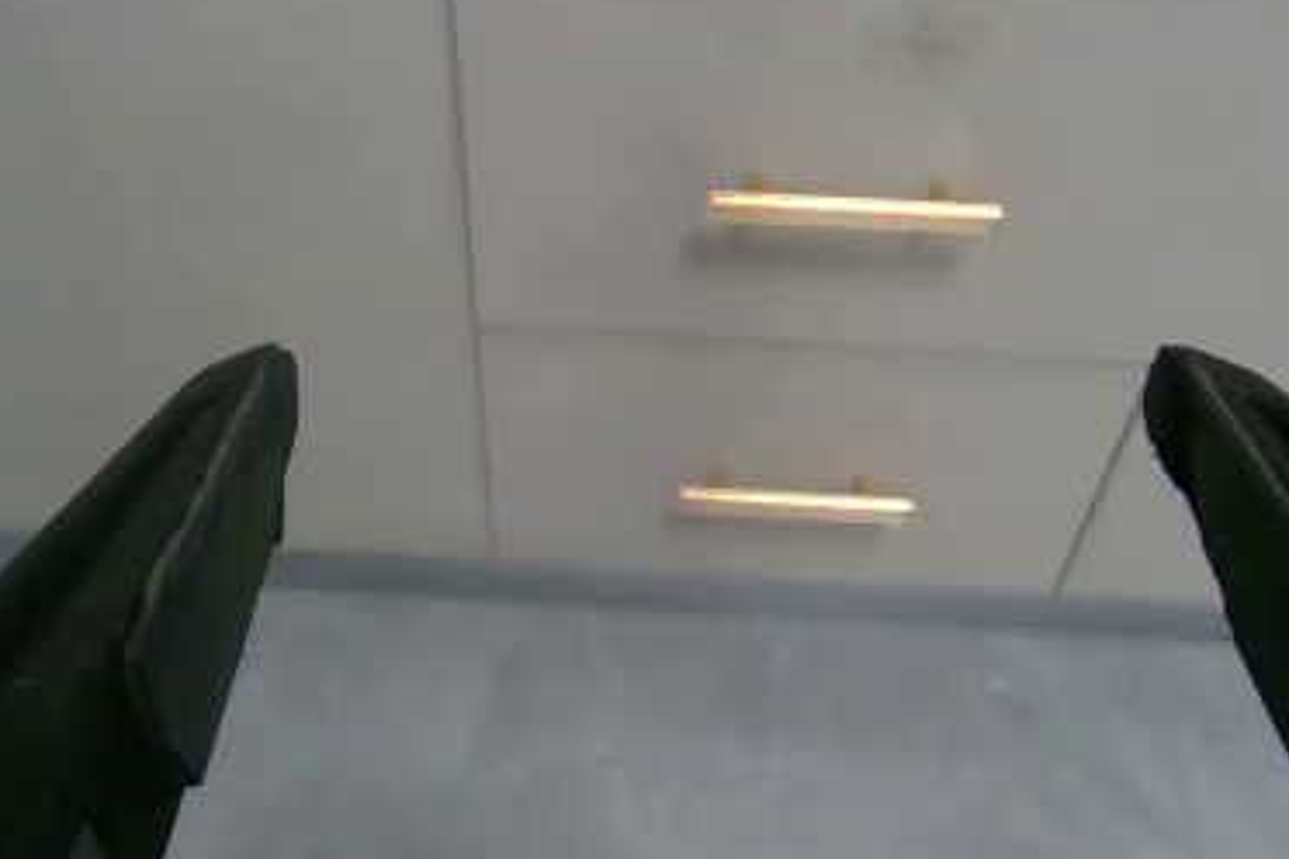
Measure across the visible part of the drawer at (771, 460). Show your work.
Physical span ≈ 39.7 cm
Endpoints: (490, 443), (1096, 480)
Span in pixels = √((1096 - 490)² + (480 - 443)²) = 607 px
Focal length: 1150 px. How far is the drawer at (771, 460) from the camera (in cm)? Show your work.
Distance from the camera = focal length × physical span / span in pixels = 1150 × 39.7 / 607 = 75.2 cm
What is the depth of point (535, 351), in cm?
68.7
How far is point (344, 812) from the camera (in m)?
0.74
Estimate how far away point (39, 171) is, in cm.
61.8
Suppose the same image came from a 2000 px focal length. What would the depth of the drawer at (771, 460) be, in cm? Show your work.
Distance from the camera = focal length × physical span / span in pixels = 2000 × 39.7 / 607 = 130.8 cm
